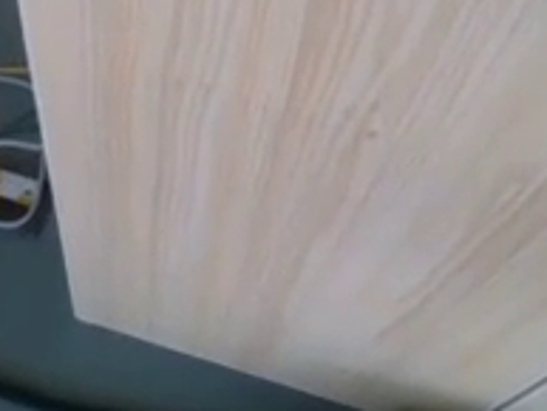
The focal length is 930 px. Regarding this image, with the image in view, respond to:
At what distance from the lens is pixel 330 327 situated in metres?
0.83

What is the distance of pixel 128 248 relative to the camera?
2.580 ft

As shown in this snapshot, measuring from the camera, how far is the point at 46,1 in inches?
19.84

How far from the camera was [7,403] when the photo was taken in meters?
1.00

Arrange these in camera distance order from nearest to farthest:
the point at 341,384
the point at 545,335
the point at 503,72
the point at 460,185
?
the point at 503,72
the point at 460,185
the point at 545,335
the point at 341,384

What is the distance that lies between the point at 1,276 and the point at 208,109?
576 mm

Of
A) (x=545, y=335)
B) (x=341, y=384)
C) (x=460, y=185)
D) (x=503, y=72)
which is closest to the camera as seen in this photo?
(x=503, y=72)

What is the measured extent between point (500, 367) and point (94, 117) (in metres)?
0.41

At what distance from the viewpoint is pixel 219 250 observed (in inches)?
29.38

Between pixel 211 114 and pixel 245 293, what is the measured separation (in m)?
0.28

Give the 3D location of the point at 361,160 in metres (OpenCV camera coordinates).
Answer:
(0.052, -0.028, 0.574)

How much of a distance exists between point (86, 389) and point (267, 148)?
528mm

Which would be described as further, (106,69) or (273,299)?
(273,299)

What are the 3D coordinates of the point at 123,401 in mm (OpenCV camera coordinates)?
(-161, 209, 1021)

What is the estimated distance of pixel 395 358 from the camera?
860mm

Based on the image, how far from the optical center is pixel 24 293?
41.36 inches

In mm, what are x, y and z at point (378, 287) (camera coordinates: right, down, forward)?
(79, 61, 733)

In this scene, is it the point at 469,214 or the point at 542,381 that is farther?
the point at 542,381

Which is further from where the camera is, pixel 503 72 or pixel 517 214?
pixel 517 214

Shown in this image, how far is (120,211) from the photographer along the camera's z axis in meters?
0.72

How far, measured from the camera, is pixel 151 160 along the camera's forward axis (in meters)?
0.64

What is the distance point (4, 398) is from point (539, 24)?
75.9cm

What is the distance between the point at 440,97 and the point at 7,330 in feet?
2.24
